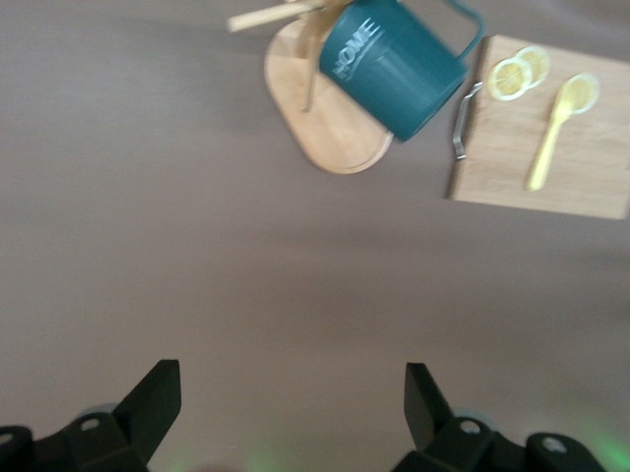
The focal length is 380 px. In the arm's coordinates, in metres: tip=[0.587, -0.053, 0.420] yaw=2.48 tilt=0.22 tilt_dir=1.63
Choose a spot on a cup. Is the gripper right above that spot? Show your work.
Cup: at (393, 61)
Going straight down, the gripper lands at: (268, 211)
Error right in the image ≈ 0.092 m
Error up in the image ≈ 0.158 m
Image right, in the arm's axes = (cos(yaw), sin(yaw)) = (cos(2.48), sin(2.48)) = (-0.789, 0.614)
Image up, in the arm's axes = (-sin(yaw), cos(yaw)) = (-0.614, -0.789)
Move = error right * image right + error up * image up = 0.092 * (-0.789, 0.614) + 0.158 * (-0.614, -0.789) = (-0.170, -0.068) m
Target = tip + move = (0.587, -0.053) + (-0.170, -0.068) = (0.417, -0.121) m
Length of the move = sqrt((-0.170)^2 + (-0.068)^2) = 0.183 m
Lined up (within 0.02 m)? 0.183 >= 0.02, so no
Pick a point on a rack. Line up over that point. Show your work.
Rack: at (330, 128)
Going straight down, the gripper lands at: (268, 211)
Error right in the image ≈ 0.093 m
Error up in the image ≈ 0.118 m
Image right, in the arm's axes = (cos(yaw), sin(yaw)) = (cos(2.48), sin(2.48)) = (-0.789, 0.614)
Image up, in the arm's axes = (-sin(yaw), cos(yaw)) = (-0.614, -0.789)
Move = error right * image right + error up * image up = 0.093 * (-0.789, 0.614) + 0.118 * (-0.614, -0.789) = (-0.146, -0.036) m
Target = tip + move = (0.587, -0.053) + (-0.146, -0.036) = (0.441, -0.089) m
Length of the move = sqrt((-0.146)^2 + (-0.036)^2) = 0.150 m
Lined up before moving (within 0.02 m)? 0.150 >= 0.02, so no
